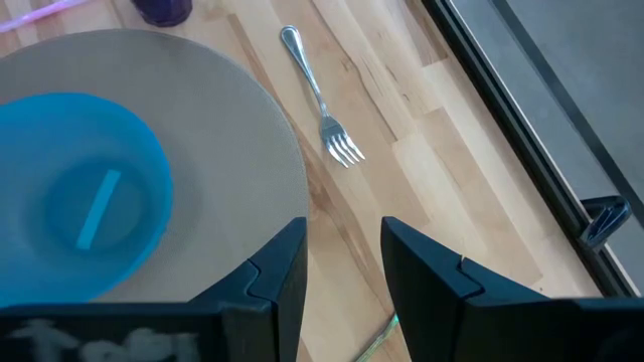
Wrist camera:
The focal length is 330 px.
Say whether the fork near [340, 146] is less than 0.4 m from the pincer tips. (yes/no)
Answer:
Yes
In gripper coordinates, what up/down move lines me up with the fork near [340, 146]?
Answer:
Down by 0.038 m
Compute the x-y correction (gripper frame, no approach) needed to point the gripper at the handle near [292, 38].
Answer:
Left by 0.043 m / up by 0.074 m
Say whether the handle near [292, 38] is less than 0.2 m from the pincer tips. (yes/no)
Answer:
No
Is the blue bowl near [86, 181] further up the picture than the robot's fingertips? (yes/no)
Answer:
Yes
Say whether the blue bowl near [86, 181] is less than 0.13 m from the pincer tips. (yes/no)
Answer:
No
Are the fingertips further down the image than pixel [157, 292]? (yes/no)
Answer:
No
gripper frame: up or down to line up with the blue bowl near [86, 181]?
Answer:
Down
